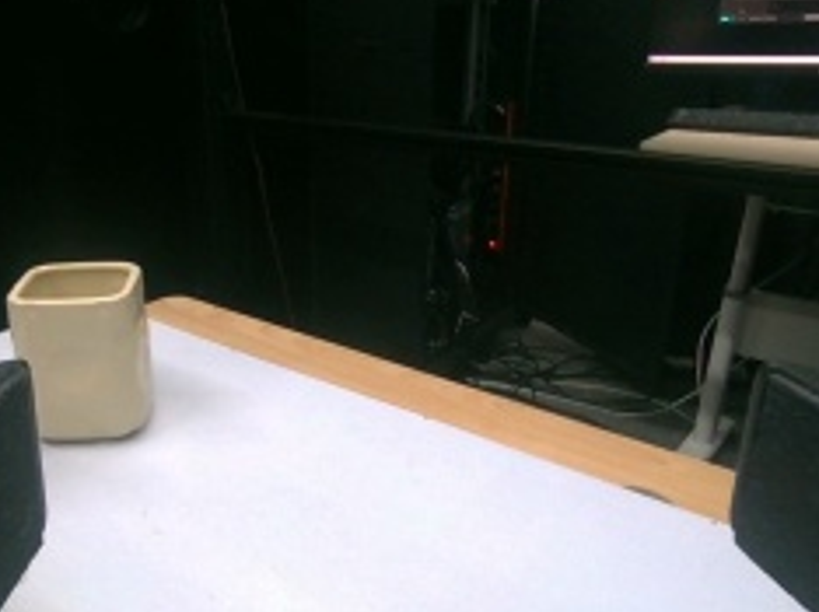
how long is the thing, the cup near (82, 347)
(in centimetres) No need to be exact. Tell me briefly.

About 13 centimetres, I think.

How wide do my fingers need to spread to hold the cup near (82, 347) in centimetres? No need to be exact. Tell me briefly.

It's about 9 centimetres across.

